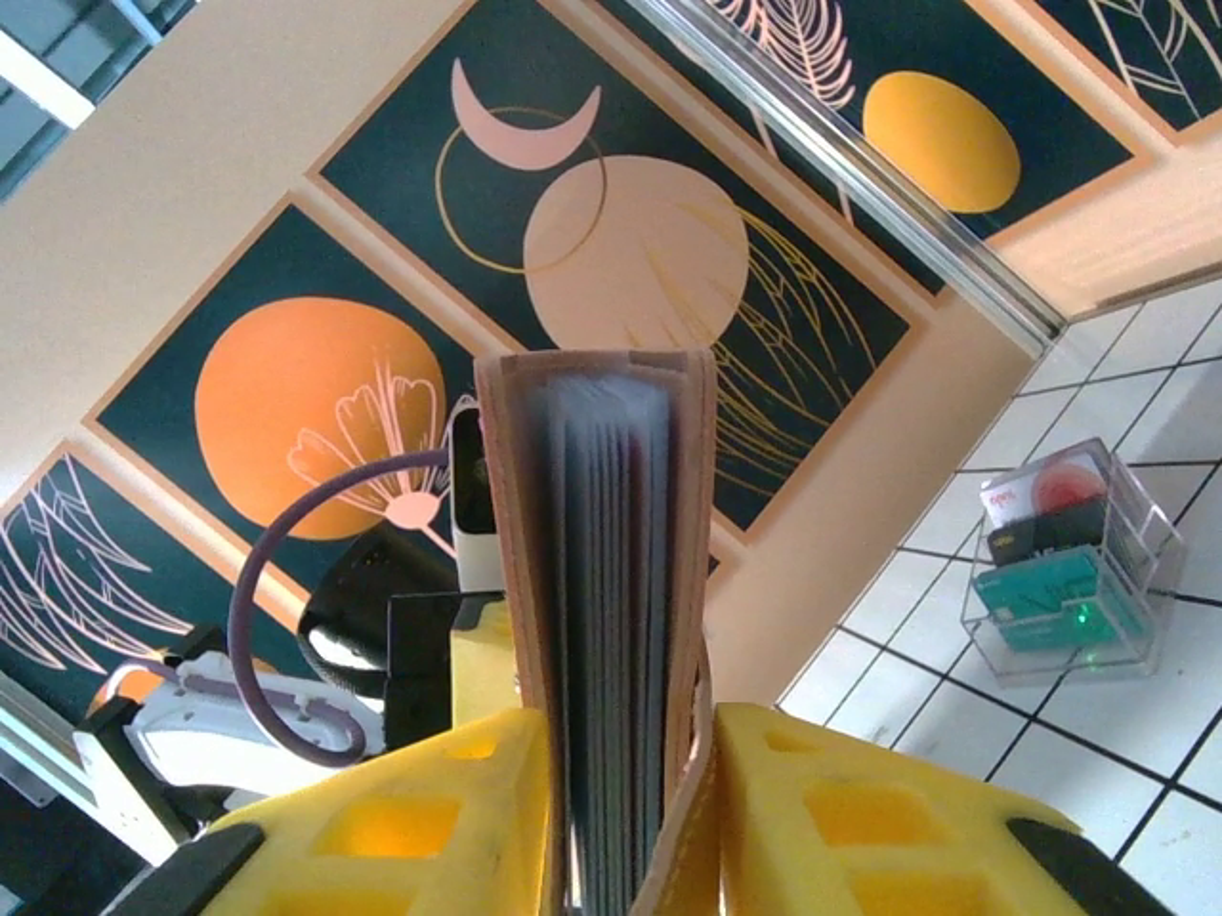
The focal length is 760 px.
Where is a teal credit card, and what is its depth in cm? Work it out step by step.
Position in the image: (1062, 600)
Opposite edges: (991, 620), (1125, 588)
Apparent span = sqrt((1125 - 991)^2 + (620 - 588)^2) = 138 px
Actual span: about 8.5 cm
Depth = focal length * actual span / apparent span = 760 * 8.5 / 138 = 46.8 cm
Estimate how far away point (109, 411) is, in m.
0.78
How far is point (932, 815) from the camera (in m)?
0.06
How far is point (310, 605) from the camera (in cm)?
29.8
